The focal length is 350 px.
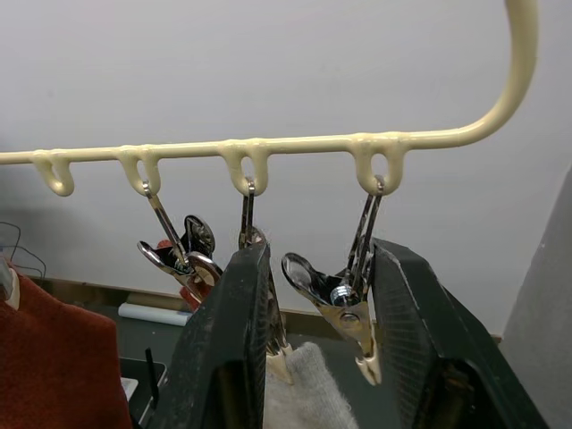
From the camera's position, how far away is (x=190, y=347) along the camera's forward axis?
0.065m

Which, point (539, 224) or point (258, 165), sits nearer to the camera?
point (258, 165)

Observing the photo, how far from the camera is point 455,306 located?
69 mm

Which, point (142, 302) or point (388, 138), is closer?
point (388, 138)

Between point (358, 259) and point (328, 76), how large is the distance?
59.3cm

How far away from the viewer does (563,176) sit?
63.2cm

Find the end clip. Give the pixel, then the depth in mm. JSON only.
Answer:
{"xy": [353, 294], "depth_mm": 113}

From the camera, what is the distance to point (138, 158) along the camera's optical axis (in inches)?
5.18

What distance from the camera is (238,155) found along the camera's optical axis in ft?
0.387

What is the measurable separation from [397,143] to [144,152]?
0.090m

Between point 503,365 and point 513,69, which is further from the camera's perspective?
point 513,69

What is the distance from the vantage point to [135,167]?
13.4 centimetres

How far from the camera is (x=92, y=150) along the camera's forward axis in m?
0.135

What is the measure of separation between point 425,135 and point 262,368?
0.264 ft

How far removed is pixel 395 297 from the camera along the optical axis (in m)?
0.079

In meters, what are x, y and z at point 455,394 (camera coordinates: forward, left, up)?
(0.062, -0.031, -0.033)

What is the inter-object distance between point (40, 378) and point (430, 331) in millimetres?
229

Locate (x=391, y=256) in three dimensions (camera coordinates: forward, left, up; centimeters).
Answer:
(8.6, -2.6, -1.1)
